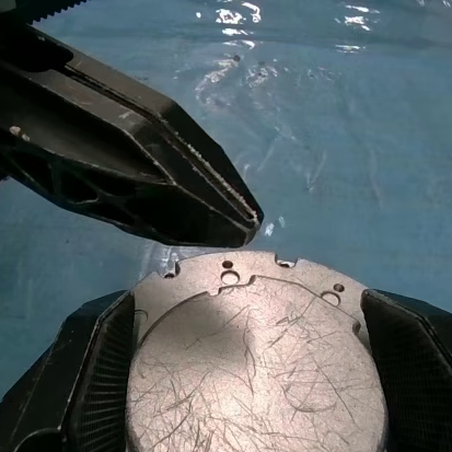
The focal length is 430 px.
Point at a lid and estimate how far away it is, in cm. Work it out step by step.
Location: (254, 410)
Opposite edges: (128, 387), (381, 387)
Size in the image = 381 - 128 = 253 px
Physical size ~ 4.7 cm
Distance = focal length * physical size / size in the image = 430 * 4.7 / 253 = 8.0 cm
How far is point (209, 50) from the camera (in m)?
0.280
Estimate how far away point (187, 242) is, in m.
0.078
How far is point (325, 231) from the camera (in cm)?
17.6
